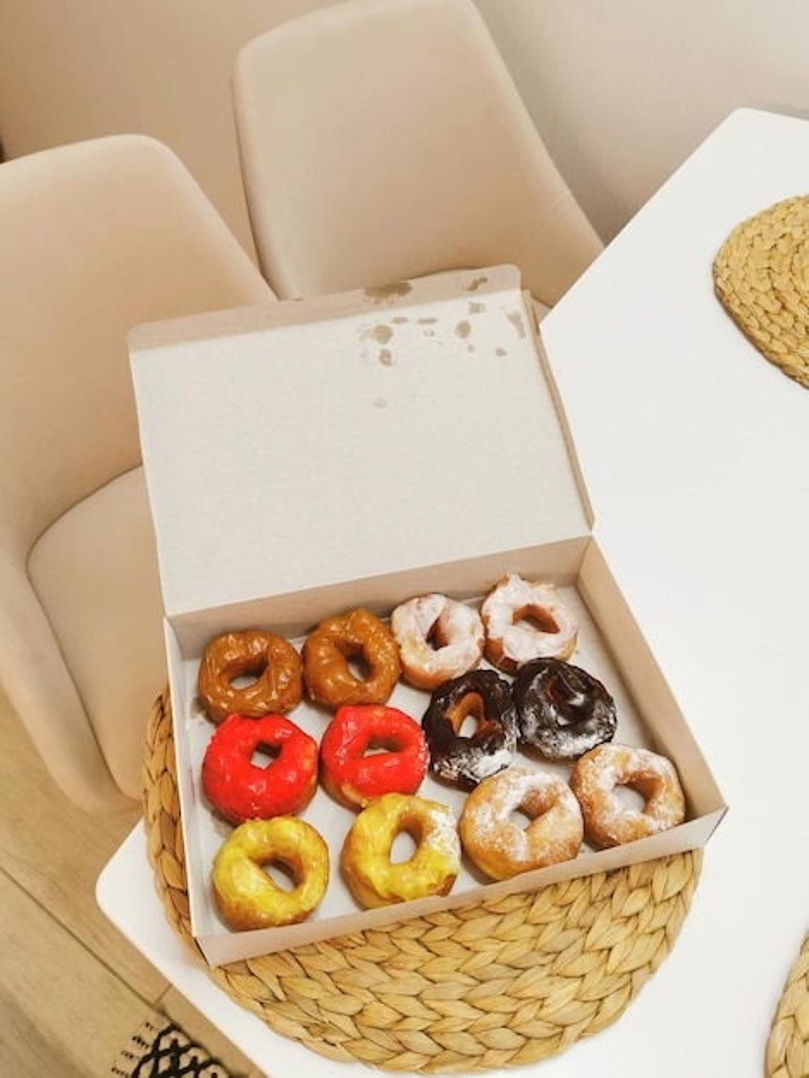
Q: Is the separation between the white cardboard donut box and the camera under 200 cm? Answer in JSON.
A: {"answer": true}
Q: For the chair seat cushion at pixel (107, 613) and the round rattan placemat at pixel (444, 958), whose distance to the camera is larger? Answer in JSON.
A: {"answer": "chair seat cushion"}
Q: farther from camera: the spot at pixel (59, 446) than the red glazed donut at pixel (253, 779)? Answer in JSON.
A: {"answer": true}
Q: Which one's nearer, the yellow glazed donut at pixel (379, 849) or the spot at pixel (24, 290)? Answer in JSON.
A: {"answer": "yellow glazed donut at pixel (379, 849)"}
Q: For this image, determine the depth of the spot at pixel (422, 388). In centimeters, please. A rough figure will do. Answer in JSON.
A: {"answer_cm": 116}
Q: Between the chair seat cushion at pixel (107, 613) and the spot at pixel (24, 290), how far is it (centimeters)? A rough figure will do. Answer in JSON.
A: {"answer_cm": 33}
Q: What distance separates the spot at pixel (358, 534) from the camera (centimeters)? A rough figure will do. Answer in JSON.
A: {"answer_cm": 112}
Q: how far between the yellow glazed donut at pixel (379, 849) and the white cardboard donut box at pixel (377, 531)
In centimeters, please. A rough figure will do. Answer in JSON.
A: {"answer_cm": 26}
